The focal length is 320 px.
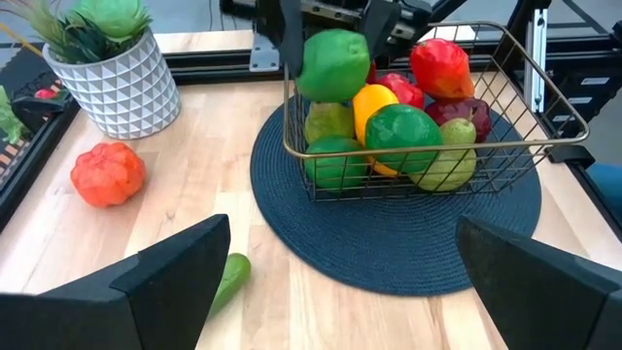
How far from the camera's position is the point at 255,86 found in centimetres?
54.1

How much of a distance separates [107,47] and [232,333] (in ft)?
1.178

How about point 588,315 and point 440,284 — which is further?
point 440,284

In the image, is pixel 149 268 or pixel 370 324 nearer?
pixel 149 268

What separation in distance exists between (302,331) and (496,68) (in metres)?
0.538

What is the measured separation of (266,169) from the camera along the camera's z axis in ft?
1.387

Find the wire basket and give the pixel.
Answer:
[544, 101]

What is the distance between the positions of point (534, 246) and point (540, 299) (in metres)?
0.013

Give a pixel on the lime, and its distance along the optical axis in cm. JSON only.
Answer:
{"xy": [332, 62], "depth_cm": 21.3}

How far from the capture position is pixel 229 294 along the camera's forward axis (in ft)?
0.993

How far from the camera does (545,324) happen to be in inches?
2.79

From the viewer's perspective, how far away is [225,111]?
0.503 metres

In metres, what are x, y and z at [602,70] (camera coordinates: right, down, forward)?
(0.509, -0.190, 0.551)

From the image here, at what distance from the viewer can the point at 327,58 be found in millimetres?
213

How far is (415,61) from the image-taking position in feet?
1.299

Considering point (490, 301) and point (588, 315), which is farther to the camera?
point (490, 301)

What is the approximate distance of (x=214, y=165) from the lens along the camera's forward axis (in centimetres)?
43.2

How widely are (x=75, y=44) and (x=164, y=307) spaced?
1.390 feet

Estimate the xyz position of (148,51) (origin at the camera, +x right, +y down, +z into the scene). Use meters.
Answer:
(-0.216, -0.166, 0.409)
